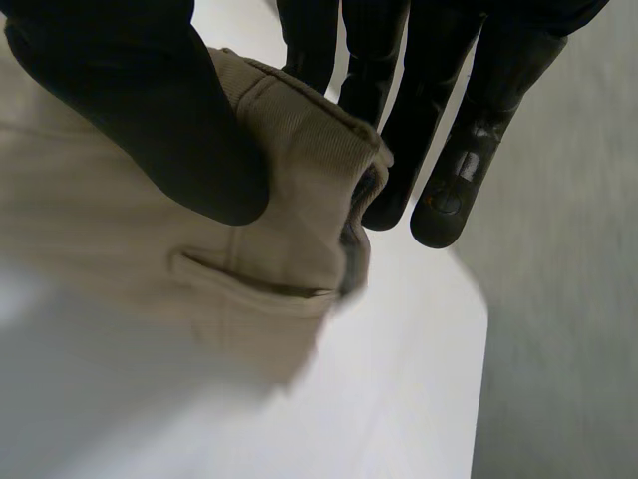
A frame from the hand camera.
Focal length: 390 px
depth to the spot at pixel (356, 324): 41 cm
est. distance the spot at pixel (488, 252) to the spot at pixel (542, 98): 24 cm
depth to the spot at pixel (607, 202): 55 cm
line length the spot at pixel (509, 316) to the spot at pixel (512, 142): 29 cm
